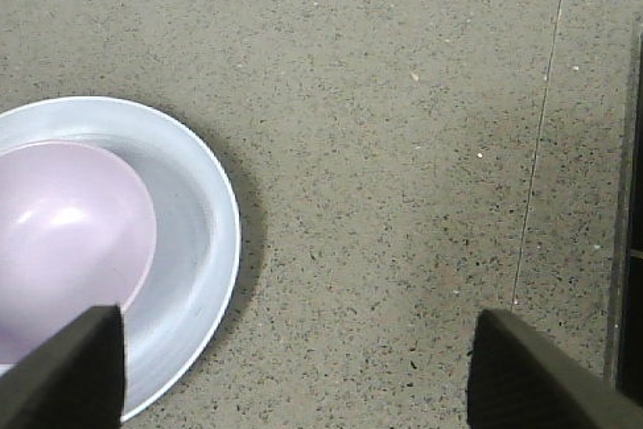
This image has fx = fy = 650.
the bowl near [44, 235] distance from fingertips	13 inches
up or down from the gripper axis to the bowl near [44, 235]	down
